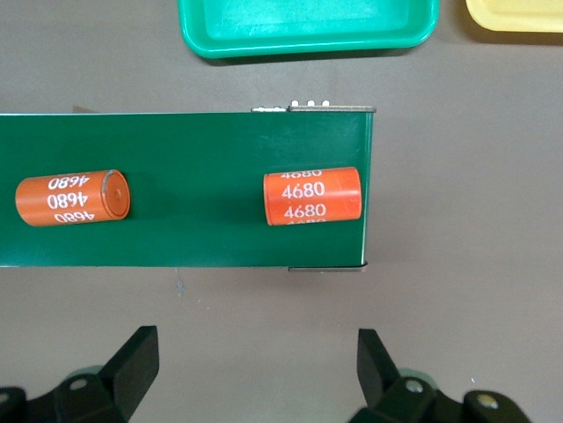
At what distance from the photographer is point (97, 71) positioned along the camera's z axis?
1.198 ft

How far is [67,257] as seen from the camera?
33.7 centimetres

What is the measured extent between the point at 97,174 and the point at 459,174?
1.226 ft

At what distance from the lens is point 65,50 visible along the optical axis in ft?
1.182

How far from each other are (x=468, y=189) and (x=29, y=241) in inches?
18.59

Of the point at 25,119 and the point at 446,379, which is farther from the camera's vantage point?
the point at 446,379

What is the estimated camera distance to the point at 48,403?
10.0 centimetres

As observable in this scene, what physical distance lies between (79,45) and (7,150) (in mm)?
134

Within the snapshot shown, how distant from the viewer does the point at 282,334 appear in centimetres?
43.8

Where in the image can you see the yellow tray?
(518,14)

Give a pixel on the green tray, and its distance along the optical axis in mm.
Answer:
(308, 26), 350 mm

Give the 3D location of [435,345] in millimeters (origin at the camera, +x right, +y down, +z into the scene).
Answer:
(197, 172, 440)

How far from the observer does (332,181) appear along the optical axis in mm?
275

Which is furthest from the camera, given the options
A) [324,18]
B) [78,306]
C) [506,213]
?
[78,306]

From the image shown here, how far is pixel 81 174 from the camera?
0.951 ft

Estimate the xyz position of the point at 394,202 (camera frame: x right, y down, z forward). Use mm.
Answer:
(129, -13, 396)

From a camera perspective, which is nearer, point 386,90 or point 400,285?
point 386,90

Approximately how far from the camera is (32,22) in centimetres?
35.4

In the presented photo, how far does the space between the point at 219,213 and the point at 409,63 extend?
0.833 feet
